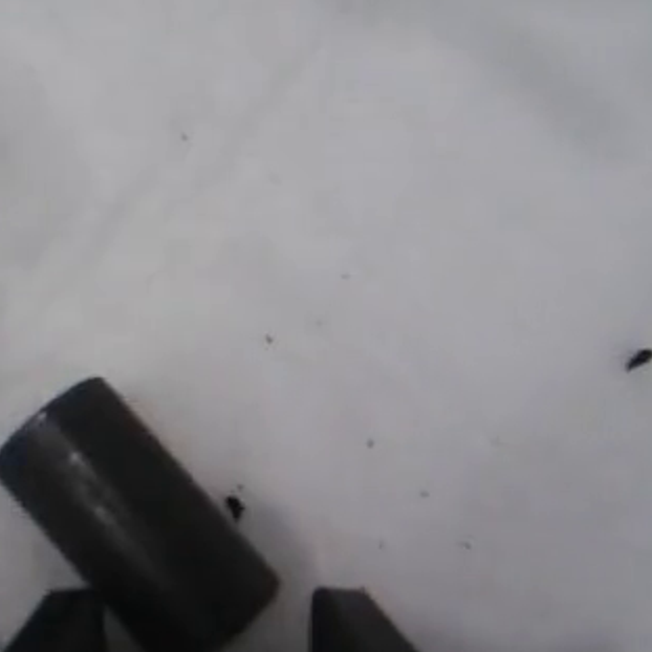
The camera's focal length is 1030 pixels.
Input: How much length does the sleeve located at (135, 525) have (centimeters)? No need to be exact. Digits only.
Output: 3
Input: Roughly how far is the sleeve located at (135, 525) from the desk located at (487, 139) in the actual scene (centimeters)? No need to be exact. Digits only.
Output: 8
